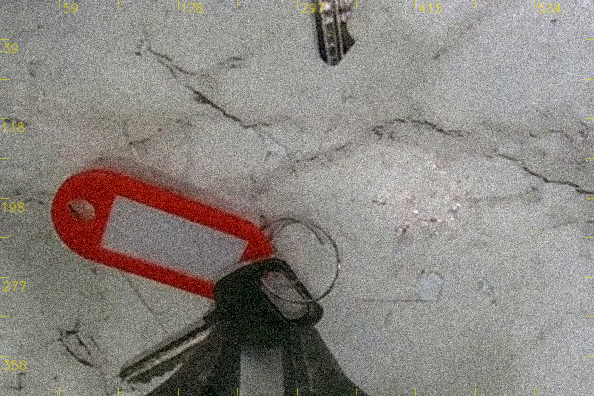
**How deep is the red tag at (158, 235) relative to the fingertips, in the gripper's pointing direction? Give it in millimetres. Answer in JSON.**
{"estimate_mm": 12}

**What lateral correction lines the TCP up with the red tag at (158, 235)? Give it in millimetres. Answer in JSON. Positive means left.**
{"left_mm": 22}

